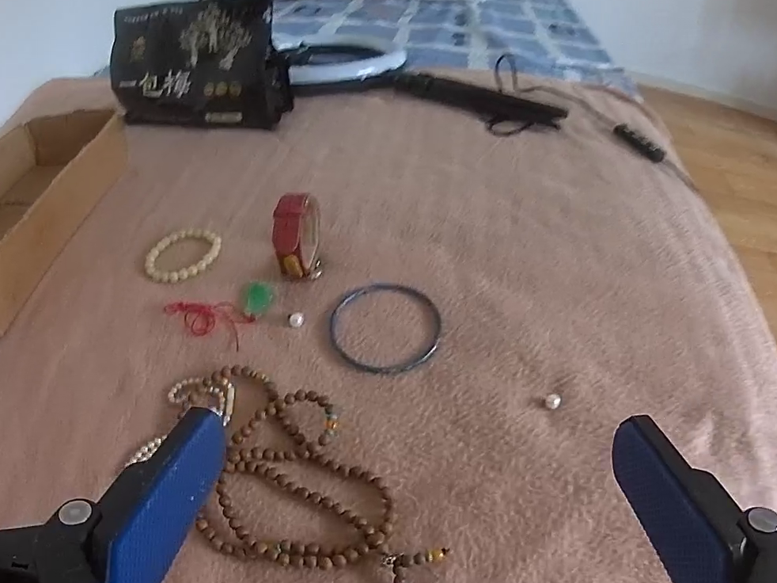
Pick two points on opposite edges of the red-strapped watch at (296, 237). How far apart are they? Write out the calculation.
True size: about 5.7 cm
Opposite edges: (295, 193), (297, 279)
Size in pixels = sqrt((297 - 295)^2 + (279 - 193)^2) = 86 px
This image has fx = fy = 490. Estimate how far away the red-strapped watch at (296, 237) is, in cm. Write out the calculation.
Depth = focal length * true size / size in pixels = 490 * 5.7 / 86 = 32.5 cm
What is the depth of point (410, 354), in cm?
29.3
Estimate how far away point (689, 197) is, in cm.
44.9
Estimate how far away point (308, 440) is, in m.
0.249
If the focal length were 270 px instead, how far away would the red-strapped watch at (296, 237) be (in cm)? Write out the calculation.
Depth = focal length * true size / size in pixels = 270 * 5.7 / 86 = 17.9 cm
